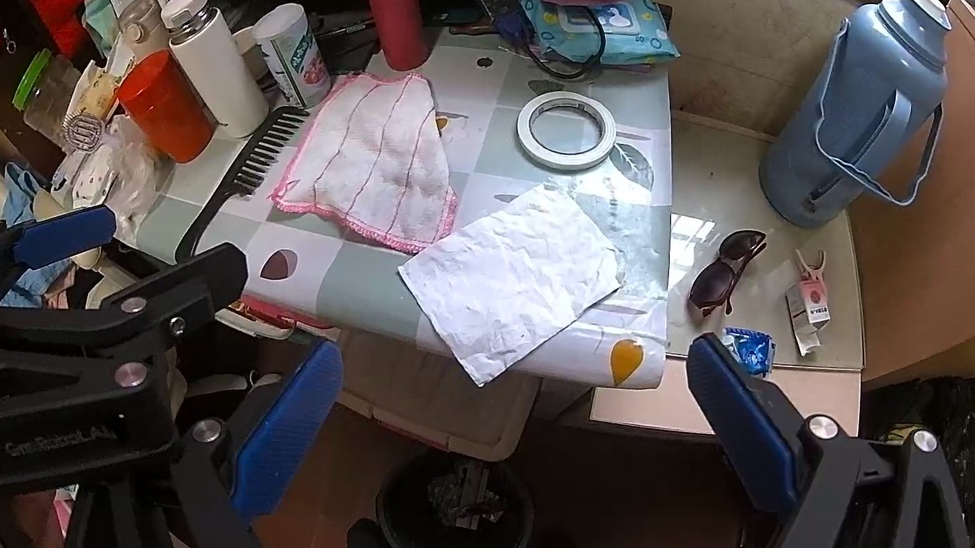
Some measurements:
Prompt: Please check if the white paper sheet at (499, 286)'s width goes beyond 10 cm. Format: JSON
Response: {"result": true}

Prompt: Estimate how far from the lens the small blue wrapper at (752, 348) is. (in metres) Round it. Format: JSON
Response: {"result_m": 0.43}

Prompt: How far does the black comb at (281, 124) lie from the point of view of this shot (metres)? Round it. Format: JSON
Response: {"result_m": 0.45}

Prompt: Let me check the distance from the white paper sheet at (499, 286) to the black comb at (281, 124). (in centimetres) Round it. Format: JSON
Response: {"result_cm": 33}

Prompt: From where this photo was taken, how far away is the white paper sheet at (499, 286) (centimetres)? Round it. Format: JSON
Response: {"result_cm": 34}

